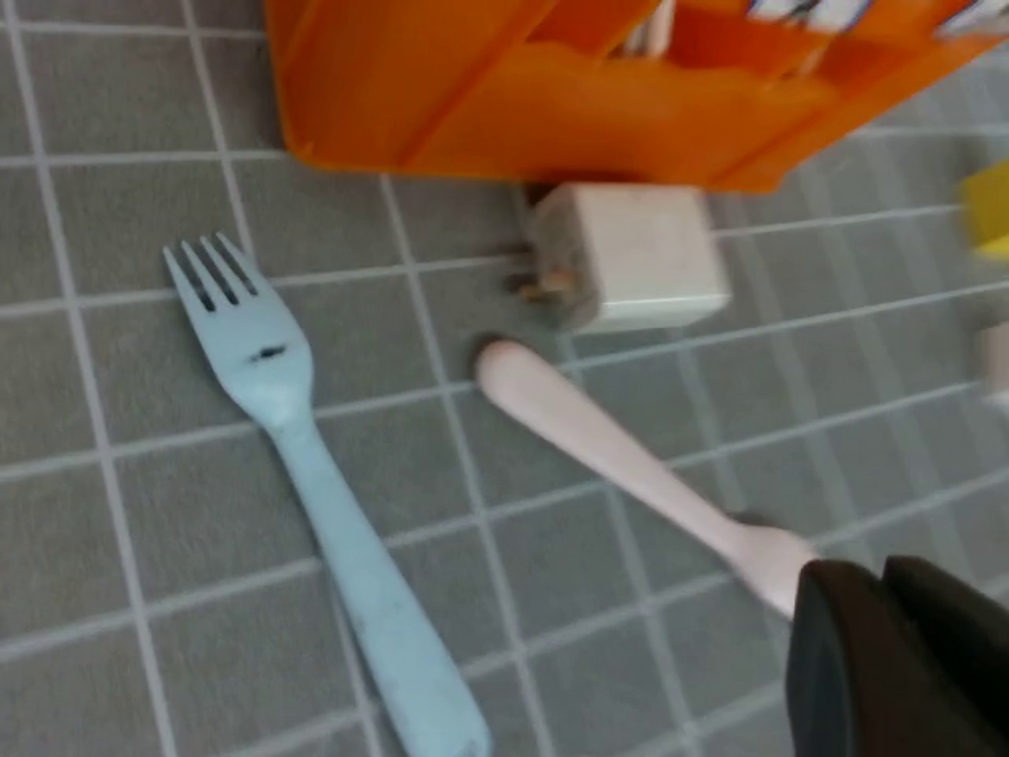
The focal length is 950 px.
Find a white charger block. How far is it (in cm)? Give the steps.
Location: (632, 251)
Edges: (538, 261), (716, 247)
Apparent size = √((716 - 538)² + (261 - 247)²) = 179 px
True size ≈ 6.4 cm
Depth = focal length · true size / apparent size = 950 · 6.4 / 179 = 34.0 cm
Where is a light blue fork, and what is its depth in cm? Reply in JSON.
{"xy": [254, 343], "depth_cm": 26.6}
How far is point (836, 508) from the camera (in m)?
0.360
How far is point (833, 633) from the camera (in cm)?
9.6
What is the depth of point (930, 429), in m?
0.400
